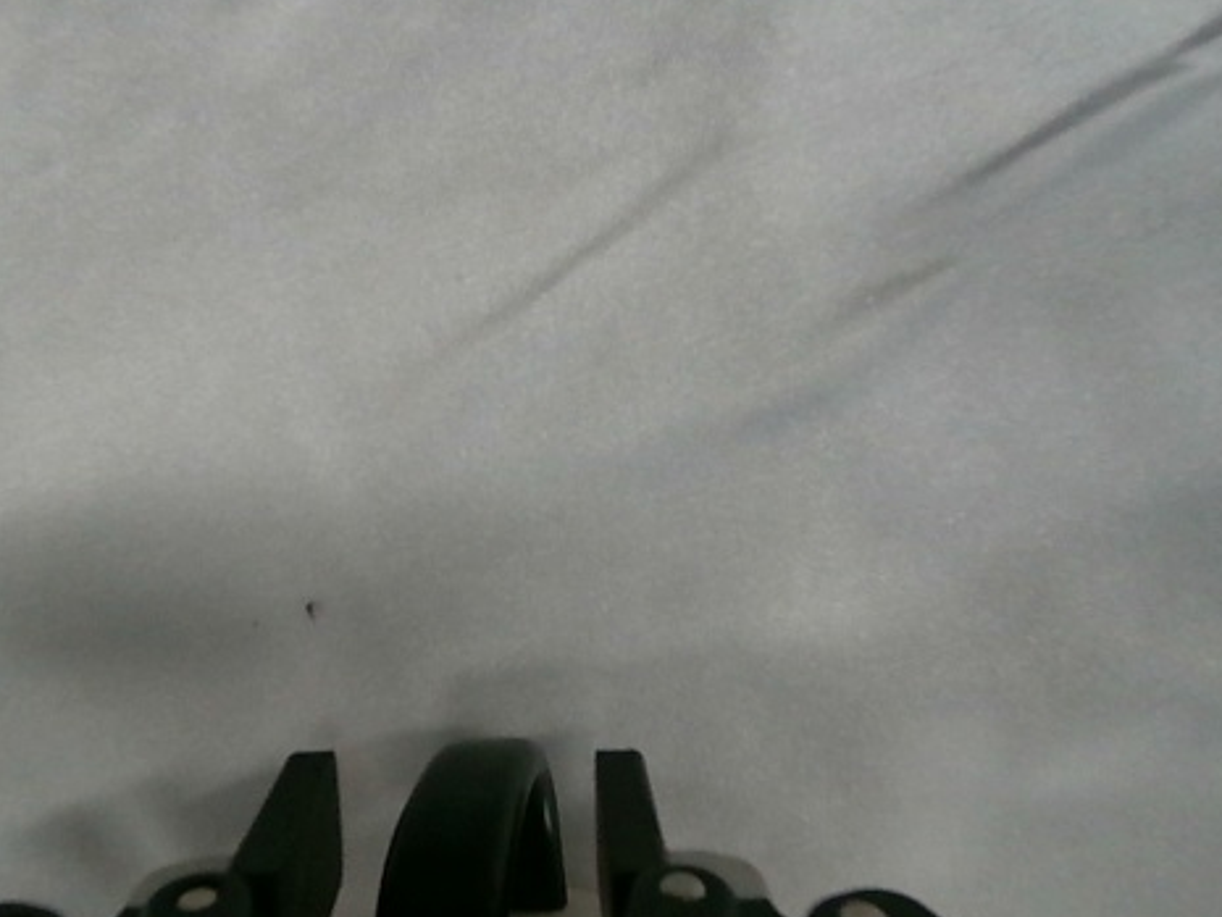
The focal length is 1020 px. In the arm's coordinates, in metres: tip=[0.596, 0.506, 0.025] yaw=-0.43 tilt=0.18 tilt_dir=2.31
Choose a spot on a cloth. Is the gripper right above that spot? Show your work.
Cloth: pixel (710, 282)
Spot straight below the gripper: (464, 799)
Gap right in the image ≈ 0.040 m
Gap up in the image ≈ 0.085 m
Image right, in the arm's axes = (cos(yaw), sin(yaw)) = (cos(-0.43), sin(-0.43)) = (0.909, -0.417)
Image up, in the arm's axes = (-sin(yaw), cos(yaw)) = (0.417, 0.909)
Move = gap right × image right + gap up × image up = 0.040 × (0.909, -0.417) + 0.085 × (0.417, 0.909) = (0.072, 0.061) m
New position = tip + move = (0.596, 0.506) + (0.072, 0.061) = (0.668, 0.567) m
Length of the move = √(0.072² + 0.061²) = 0.094 m
Lined up (within 0.02 m)? 0.094 ≥ 0.02, so no
